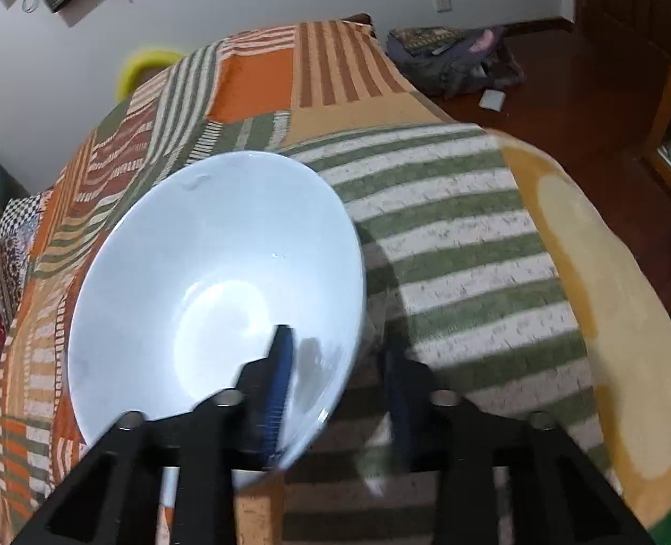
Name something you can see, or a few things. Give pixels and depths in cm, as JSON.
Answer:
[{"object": "bag", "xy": [453, 59], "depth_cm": 90.6}]

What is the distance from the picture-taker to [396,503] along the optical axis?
100 millimetres

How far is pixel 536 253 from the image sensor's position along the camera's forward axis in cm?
13.9

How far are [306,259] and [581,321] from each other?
0.136 meters

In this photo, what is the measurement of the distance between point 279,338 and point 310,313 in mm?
37

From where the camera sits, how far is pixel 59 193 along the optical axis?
0.489 metres

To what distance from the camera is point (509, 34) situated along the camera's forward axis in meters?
1.213

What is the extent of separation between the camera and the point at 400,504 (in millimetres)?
99

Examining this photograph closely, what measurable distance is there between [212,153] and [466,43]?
108.4cm

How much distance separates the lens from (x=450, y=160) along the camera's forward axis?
17.0cm

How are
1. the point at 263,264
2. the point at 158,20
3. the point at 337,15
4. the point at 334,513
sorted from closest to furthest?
the point at 334,513
the point at 263,264
the point at 158,20
the point at 337,15

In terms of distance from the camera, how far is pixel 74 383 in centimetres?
11.5

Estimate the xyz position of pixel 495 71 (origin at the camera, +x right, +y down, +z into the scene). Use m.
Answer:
(0.620, -0.762, 0.974)

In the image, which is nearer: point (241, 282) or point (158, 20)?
point (241, 282)

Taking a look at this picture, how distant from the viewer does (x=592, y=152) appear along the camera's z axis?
0.814 meters

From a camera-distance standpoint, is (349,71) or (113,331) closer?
(113,331)

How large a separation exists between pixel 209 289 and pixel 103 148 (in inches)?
19.51

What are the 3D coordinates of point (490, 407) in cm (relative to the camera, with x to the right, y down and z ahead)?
(5.9, 5.2, 10.8)
